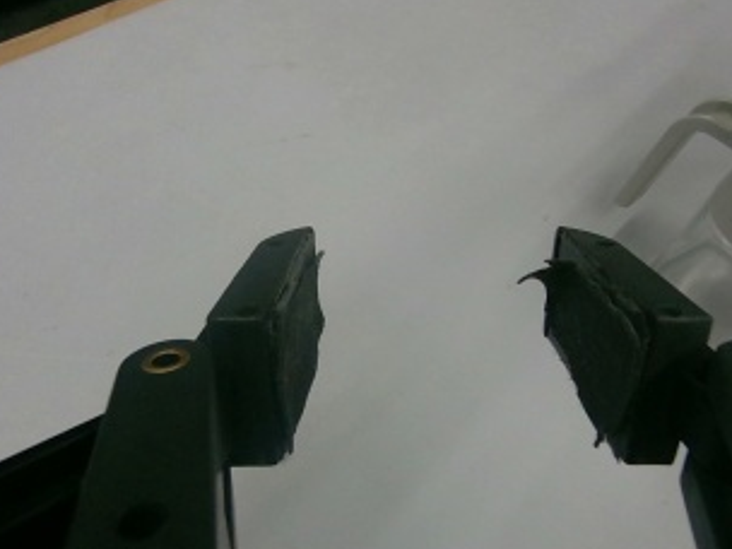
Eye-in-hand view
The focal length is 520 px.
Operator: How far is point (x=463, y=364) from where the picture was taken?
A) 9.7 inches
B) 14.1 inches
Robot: A)
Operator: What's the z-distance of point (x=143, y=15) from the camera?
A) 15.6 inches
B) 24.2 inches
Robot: A)
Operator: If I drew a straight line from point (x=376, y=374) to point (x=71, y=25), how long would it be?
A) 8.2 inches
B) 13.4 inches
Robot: B)
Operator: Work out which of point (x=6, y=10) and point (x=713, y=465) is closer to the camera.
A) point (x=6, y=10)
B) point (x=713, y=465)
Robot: B)
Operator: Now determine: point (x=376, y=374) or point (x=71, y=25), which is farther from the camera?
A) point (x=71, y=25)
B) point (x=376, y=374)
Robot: A)
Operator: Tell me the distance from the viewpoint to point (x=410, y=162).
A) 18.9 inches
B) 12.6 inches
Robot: B)
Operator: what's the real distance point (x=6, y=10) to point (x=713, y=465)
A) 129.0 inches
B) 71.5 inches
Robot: B)
